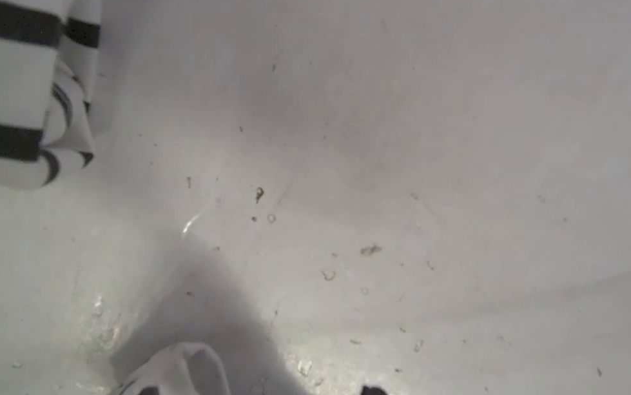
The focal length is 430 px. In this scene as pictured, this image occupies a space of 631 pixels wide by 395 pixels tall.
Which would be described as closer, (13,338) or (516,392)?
(13,338)

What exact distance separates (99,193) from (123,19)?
1.67 inches

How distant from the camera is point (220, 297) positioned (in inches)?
4.94

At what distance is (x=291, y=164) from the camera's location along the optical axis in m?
0.12

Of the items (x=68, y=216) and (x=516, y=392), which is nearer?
(x=68, y=216)

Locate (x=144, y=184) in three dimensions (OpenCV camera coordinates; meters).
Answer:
(-0.046, -0.003, 0.111)

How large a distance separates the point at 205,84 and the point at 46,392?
101 mm

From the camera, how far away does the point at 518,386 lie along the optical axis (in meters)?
0.15

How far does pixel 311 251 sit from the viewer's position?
0.409ft

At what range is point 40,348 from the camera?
123 millimetres

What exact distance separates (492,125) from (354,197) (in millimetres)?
40

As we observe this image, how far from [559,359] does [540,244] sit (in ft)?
0.13

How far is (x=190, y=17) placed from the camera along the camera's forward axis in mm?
99

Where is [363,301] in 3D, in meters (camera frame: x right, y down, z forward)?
(0.013, 0.028, 0.132)

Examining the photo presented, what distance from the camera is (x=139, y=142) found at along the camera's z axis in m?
0.11

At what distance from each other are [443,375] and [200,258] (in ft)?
0.28

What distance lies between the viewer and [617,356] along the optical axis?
152 mm

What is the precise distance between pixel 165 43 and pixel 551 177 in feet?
0.35

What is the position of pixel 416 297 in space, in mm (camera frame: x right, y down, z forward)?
(28, 27, 134)

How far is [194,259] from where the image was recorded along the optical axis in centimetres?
12.0

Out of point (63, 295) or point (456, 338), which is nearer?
point (63, 295)
